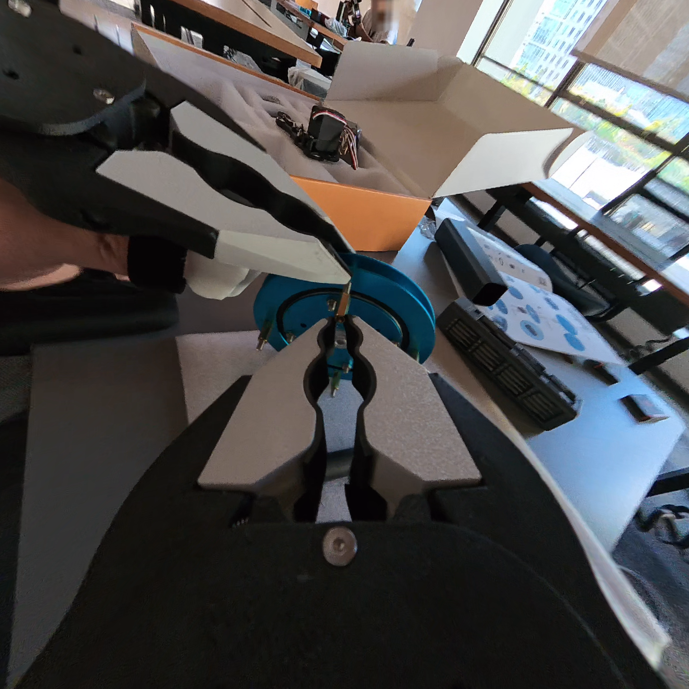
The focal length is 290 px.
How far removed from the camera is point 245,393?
0.089 meters

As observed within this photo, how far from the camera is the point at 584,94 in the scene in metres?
2.728

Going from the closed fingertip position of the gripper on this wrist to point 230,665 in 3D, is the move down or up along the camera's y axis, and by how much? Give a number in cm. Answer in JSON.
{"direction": "down", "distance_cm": 5.6}

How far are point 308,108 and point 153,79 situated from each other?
18.40 inches

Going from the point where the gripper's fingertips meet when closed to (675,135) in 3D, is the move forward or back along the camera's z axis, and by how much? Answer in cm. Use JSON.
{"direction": "forward", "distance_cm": 214.6}

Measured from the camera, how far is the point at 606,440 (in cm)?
34.8

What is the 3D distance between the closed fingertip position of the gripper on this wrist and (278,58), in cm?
151.3

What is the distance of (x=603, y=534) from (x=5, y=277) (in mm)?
444

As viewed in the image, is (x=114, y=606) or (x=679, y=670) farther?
(x=679, y=670)

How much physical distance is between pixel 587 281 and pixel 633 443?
3.500ft

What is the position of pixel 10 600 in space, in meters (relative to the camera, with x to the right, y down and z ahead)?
(-0.144, 0.110, 0.125)

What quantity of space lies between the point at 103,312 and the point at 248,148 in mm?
145

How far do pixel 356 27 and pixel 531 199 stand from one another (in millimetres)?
2516

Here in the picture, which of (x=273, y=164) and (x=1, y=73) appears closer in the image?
(x=1, y=73)

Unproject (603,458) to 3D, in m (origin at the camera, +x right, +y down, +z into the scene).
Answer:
(0.290, 0.128, 0.324)

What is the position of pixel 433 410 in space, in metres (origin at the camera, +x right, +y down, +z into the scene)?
(0.025, 0.019, 0.082)

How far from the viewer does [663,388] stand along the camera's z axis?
2273 millimetres

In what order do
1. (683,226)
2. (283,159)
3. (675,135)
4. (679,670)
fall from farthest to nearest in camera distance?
(675,135) → (683,226) → (679,670) → (283,159)

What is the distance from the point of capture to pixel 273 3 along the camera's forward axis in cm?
271.8

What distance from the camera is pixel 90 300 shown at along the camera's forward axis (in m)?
0.190

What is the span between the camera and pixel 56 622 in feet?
0.386

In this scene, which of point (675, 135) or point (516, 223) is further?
point (516, 223)

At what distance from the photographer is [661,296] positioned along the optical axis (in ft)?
3.184

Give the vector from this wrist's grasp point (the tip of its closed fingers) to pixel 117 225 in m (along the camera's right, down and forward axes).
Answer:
(-0.077, -0.028, -0.053)

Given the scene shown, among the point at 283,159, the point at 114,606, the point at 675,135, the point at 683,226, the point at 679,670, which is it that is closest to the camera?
the point at 114,606

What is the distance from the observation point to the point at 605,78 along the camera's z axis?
258.7 centimetres

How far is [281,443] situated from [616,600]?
306mm
